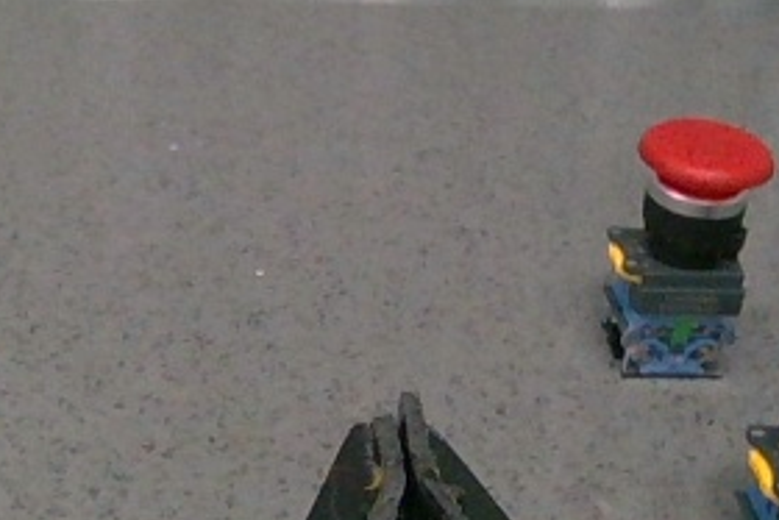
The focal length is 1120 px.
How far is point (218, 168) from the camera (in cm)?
47.3
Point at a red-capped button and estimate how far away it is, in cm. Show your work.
Position in the image: (708, 159)
Edges: (644, 138), (768, 180)
Apparent size = √((768 - 644)² + (180 - 138)²) = 131 px
Physical size ≈ 3.6 cm
Depth = focal length × physical size / apparent size = 1120 × 3.6 / 131 = 30.8 cm
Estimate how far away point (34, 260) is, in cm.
40.7
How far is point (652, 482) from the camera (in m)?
0.309
